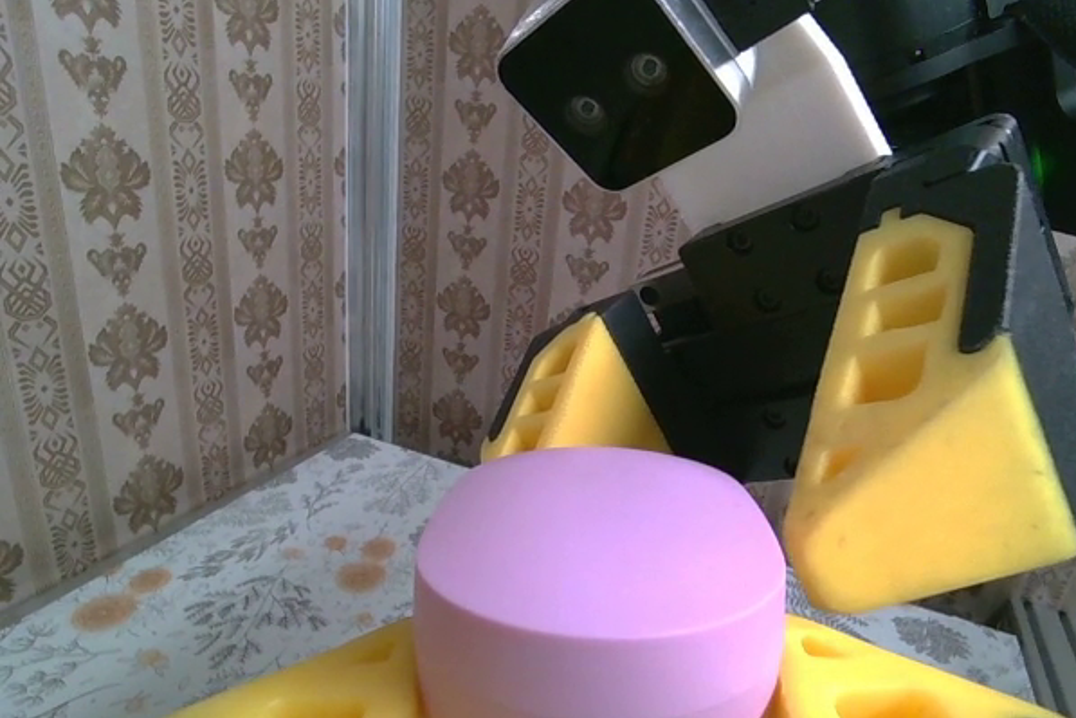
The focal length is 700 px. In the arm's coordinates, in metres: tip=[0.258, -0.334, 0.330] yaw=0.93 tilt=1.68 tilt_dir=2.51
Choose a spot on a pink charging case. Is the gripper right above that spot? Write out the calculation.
Pink charging case: at (604, 590)
Spot straight below the gripper: (596, 651)
Offset right in the picture: about -0.002 m
Offset up in the picture: about -0.023 m (measured in the arm's xy plane; from this camera angle, the point appears above the landing spot)
Picture right, in the arm's axes = (cos(yaw), sin(yaw)) = (cos(0.93), sin(0.93)) = (0.598, 0.802)
Picture up, in the arm's axes = (-sin(yaw), cos(yaw)) = (-0.802, 0.598)
Move = offset right * picture right + offset up * picture up = -0.002 * (0.598, 0.802) + (-0.023) * (-0.802, 0.598) = (0.017, -0.015) m
Target = tip + move = (0.258, -0.334) + (0.017, -0.015) = (0.275, -0.349) m
Distance to move = sqrt(0.017^2 + (-0.015)^2) = 0.023 m
Lined up (within 0.02 m)? 0.023 >= 0.02, so no
